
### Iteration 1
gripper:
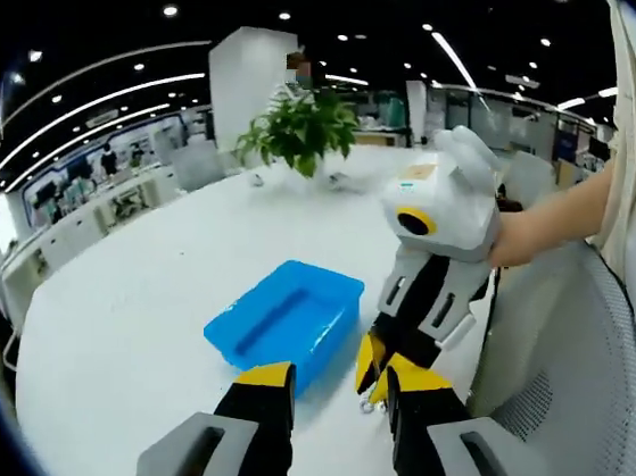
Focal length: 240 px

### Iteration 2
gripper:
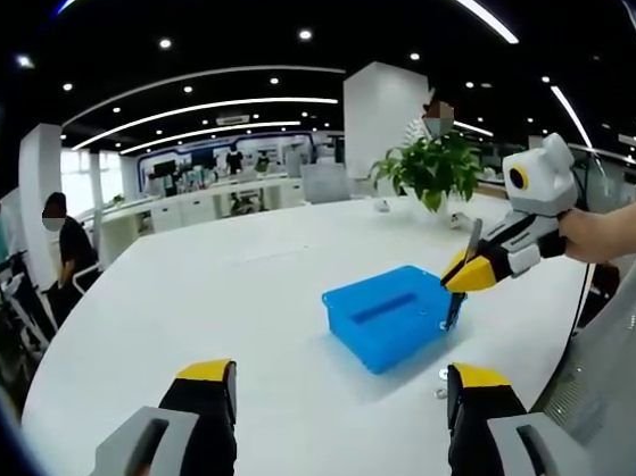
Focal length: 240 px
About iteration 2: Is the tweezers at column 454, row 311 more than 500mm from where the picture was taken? nope
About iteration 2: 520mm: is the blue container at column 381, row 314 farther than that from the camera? nope

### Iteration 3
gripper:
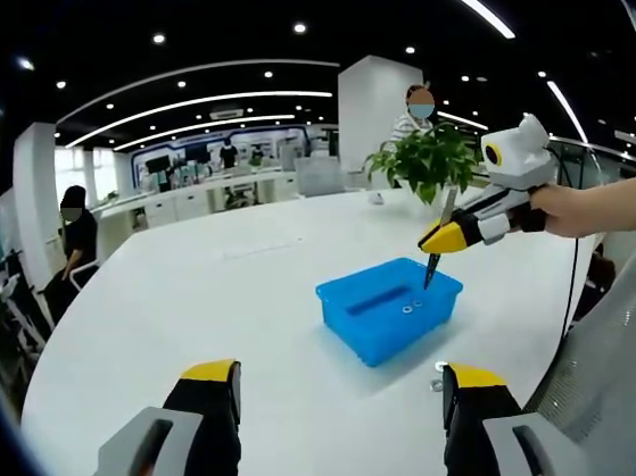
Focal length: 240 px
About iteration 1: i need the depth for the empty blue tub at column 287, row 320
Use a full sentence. From the lens, the empty blue tub at column 287, row 320 is about 310mm away.
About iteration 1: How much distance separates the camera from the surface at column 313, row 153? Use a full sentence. Judging by eye, the surface at column 313, row 153 is 674mm from the camera.

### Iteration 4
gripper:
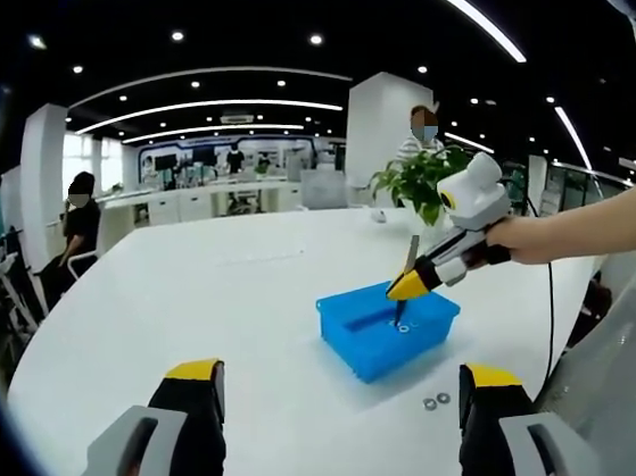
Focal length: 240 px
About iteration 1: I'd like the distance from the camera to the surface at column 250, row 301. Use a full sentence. The distance from the camera to the surface at column 250, row 301 is 291mm.
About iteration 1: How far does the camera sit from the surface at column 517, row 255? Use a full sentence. Looking through the camera, the surface at column 517, row 255 is about 145mm away.
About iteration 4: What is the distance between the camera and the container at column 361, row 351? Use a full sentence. The container at column 361, row 351 is at a depth of 221mm.
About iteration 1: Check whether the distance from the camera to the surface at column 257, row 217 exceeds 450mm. yep
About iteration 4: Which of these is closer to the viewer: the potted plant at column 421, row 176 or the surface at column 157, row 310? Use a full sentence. In the depth comparison of the potted plant at column 421, row 176 and the surface at column 157, row 310, the closer one is the surface at column 157, row 310.
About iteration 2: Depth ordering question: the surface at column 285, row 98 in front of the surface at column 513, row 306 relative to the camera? nope
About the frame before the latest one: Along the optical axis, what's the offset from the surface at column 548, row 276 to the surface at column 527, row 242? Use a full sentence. The difference in camera distance, the surface at column 527, row 242 minus the surface at column 548, row 276, is 186mm.
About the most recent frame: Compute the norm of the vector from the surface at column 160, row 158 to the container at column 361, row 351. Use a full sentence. Measured point to point, the surface at column 160, row 158 and the container at column 361, row 351 are 5824mm apart.
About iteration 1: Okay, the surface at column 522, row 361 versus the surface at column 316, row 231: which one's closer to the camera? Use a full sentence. From the camera's viewpoint, the closer of the surface at column 522, row 361 and the surface at column 316, row 231 is the surface at column 522, row 361.
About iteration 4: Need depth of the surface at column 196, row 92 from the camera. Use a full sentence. The distance from the camera to the surface at column 196, row 92 is 3716mm.
